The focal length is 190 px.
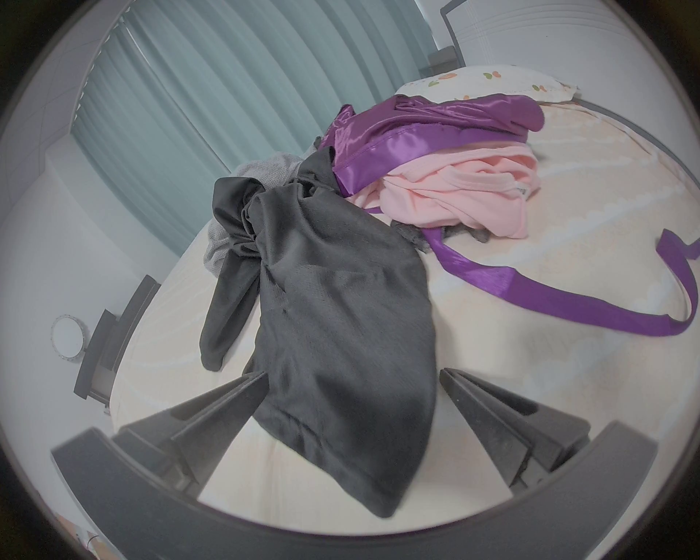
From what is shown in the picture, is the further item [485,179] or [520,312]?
[485,179]

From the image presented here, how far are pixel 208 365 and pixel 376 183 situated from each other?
26.2 cm

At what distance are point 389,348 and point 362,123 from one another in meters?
0.22

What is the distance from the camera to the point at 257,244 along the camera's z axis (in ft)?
0.69

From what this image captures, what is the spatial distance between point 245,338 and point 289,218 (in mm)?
135

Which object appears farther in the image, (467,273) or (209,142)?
(209,142)

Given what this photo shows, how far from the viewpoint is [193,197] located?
1.39 meters

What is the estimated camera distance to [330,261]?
0.15m

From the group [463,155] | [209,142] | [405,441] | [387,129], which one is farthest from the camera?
[209,142]

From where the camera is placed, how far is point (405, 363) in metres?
0.10

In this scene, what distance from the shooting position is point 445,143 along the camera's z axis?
0.422 ft

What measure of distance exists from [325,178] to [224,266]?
0.530 feet

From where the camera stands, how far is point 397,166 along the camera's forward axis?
0.15 meters

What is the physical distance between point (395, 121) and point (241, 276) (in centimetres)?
23.6

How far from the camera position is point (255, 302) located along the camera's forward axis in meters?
0.21

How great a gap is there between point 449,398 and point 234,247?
265 millimetres

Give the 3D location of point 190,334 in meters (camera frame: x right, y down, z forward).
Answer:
(-0.264, 0.090, 0.249)

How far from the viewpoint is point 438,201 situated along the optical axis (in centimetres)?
12.9

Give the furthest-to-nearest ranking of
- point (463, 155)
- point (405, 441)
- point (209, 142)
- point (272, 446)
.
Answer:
point (209, 142), point (463, 155), point (272, 446), point (405, 441)

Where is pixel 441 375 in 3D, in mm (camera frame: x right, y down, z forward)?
(47, 48, 84)

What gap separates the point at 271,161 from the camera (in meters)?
0.28

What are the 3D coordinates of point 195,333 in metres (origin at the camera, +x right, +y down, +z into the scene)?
(-0.242, 0.084, 0.240)

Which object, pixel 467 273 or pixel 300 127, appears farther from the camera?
pixel 300 127
